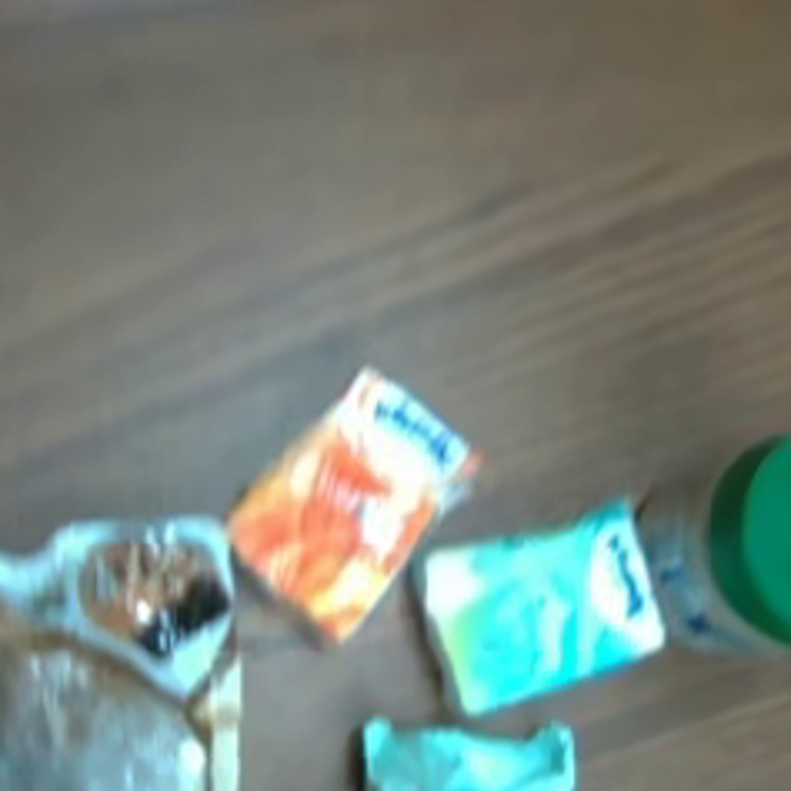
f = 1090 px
- length estimate for the pale green packet seen at [539, 599]: 0.074 m
- length estimate for the orange packet seen at [345, 502]: 0.074 m
